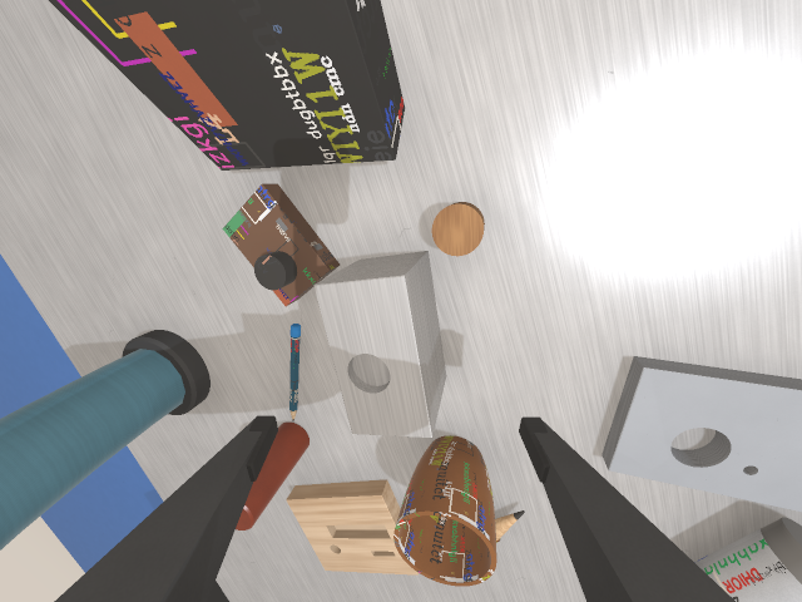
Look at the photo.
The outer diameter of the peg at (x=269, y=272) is 26 mm.
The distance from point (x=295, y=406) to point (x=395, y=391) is 154 mm.
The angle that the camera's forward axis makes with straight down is 25°.
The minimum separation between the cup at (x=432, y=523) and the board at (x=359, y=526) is 46 mm.
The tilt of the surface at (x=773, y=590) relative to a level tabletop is 62°.
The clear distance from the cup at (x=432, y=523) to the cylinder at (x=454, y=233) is 152 mm.
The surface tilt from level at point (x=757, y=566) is 86°.
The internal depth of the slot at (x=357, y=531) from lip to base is 9 mm.
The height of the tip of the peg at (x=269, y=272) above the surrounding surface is 14 mm.
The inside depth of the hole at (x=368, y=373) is 7 mm.
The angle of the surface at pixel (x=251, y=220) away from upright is 90°.
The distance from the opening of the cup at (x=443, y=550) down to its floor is 73 mm.
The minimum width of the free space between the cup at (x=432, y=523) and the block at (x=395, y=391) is 48 mm.
